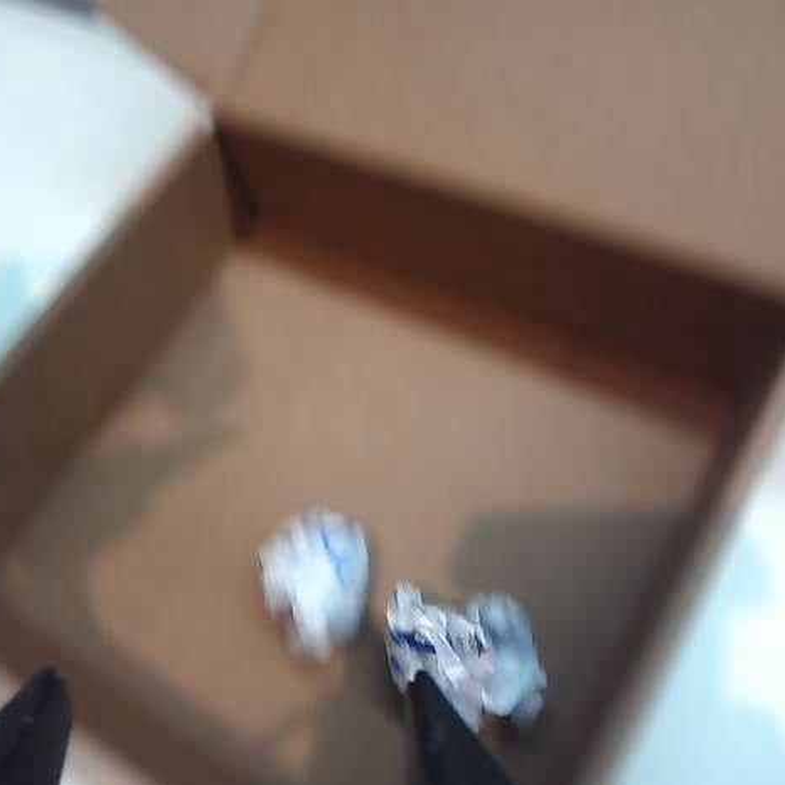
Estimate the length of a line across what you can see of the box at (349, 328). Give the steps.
True size ~ 20.3 cm
Opposite edges: (122, 222), (732, 507)
Size in the image = sqrt((732 - 122)**2 + (507 - 222)**2) = 673 px
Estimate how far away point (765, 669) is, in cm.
21.1
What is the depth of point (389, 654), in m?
0.216
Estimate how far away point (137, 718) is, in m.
0.230
